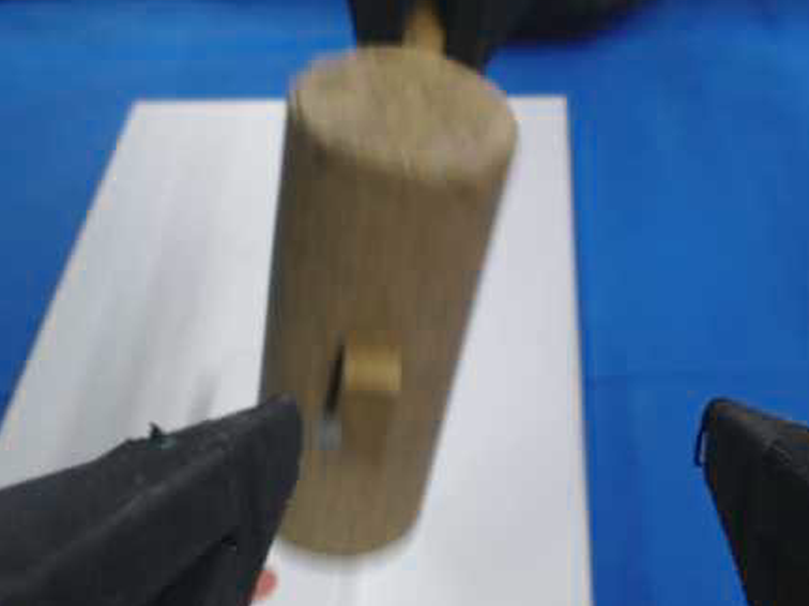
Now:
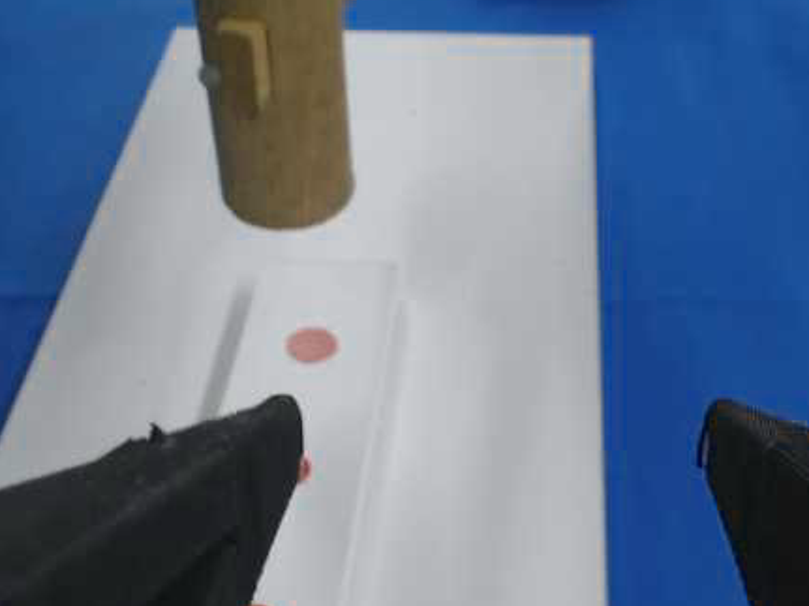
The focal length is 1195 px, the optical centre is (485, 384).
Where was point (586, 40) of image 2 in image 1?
[561, 99]
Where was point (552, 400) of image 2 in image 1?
[535, 488]
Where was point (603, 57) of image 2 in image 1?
[578, 114]
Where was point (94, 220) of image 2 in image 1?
[52, 309]
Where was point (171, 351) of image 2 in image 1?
hidden
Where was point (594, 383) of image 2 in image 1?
[578, 467]
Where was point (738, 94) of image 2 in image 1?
[720, 149]
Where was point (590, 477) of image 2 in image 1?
[577, 572]
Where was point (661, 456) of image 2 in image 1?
[652, 545]
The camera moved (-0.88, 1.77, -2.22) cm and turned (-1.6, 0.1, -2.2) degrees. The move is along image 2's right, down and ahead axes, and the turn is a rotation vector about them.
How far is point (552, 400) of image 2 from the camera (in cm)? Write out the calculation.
In image 1: (535, 488)
Lens distortion: small
Without the rotation = (535, 488) rotated by (1.6, -0.1, 2.2) degrees = (529, 456)
Parallax in y = 456 - 400 = 56 px
Pixels from centre = 456 - 384 = 72 px
Depth = (focal length * move down - pixels from centre * move ahead) / parallax = (1195 * 1.77 - 72 * (-2.22)) / 56 = (2115.15 - (-159.84)) / 56 = 2274.99 / 56 = 40.6 cm
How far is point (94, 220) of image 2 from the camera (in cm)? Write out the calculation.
In image 1: (52, 309)
Lens distortion: small
Without the rotation = (52, 309) rotated by (1.6, -0.1, 2.2) degrees = (52, 259)
Parallax in x = 52 - 94 = -42 px
Pixels from centre = 52 - 485 = -433 px
Depth = (focal length * move right - pixels from centre * move ahead) / parallax = (1195 * (-0.88) - (-433) * (-2.22)) / (-42) = (-1051.6 - 961.26) / (-42) = -2012.86 / (-42) = 47.9 cm
